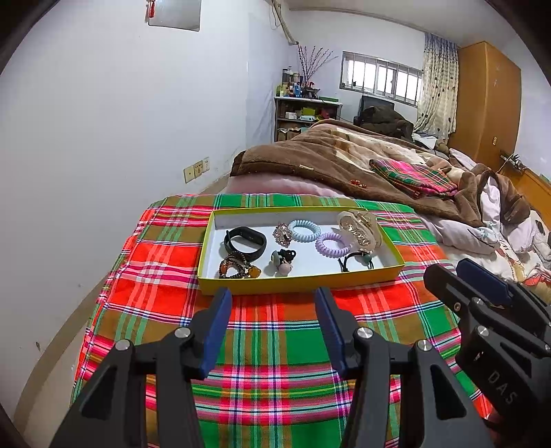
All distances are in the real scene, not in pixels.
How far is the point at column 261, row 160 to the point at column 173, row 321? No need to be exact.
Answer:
~489 millimeters
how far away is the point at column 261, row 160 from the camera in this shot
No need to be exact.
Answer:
~579 millimeters
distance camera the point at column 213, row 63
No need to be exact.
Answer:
~981 millimeters
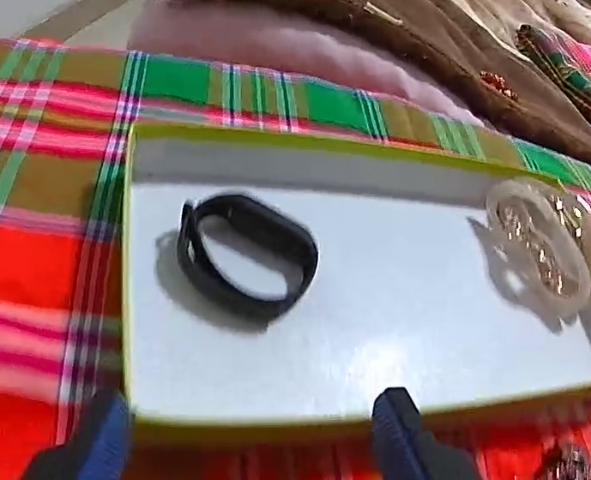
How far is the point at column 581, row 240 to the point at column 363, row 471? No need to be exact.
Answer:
~190 millimeters
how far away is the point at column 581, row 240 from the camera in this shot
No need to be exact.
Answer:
~281 millimeters
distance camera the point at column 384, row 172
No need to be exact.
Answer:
~303 millimeters
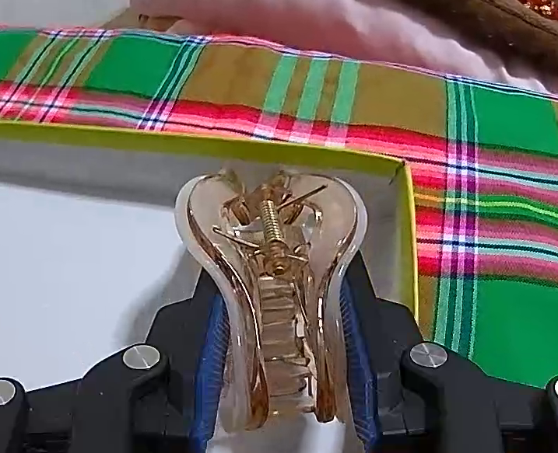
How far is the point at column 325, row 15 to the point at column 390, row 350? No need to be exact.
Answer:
~280 millimeters
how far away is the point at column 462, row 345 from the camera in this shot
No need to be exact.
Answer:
~147 millimeters
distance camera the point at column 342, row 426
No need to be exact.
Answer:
~136 millimeters
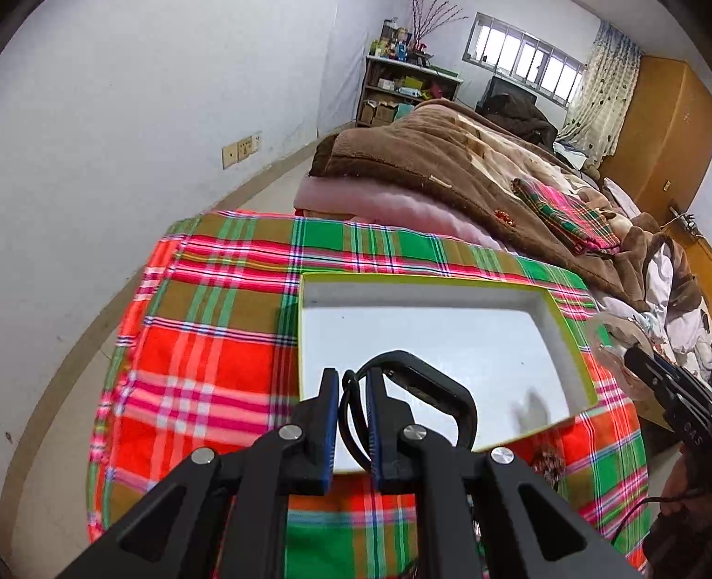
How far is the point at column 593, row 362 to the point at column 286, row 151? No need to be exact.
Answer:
~1516 millimeters
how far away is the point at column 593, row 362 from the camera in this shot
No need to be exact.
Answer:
~267 millimeters
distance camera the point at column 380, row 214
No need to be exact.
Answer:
~452 millimeters
